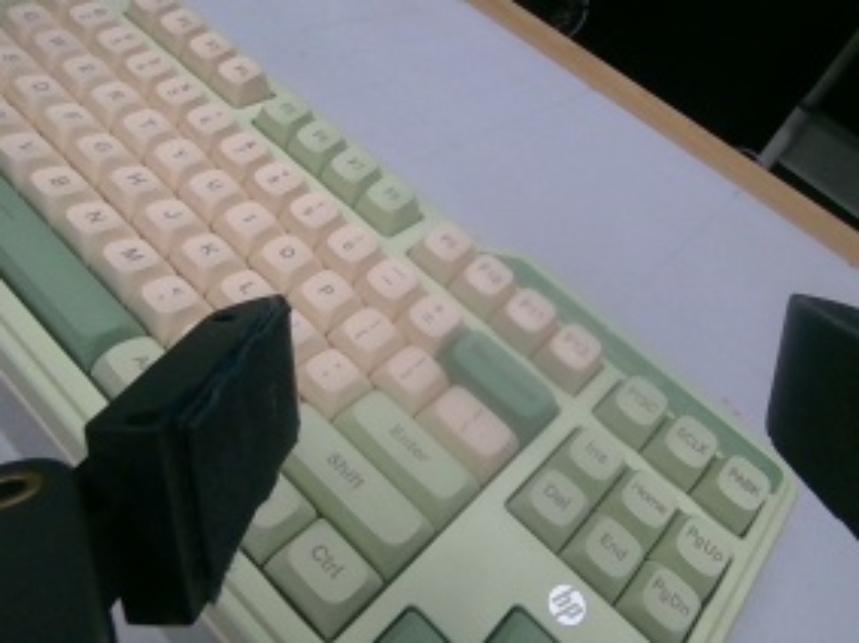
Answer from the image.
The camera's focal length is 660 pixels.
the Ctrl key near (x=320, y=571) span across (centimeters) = 2.1
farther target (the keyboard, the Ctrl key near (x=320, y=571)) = keyboard
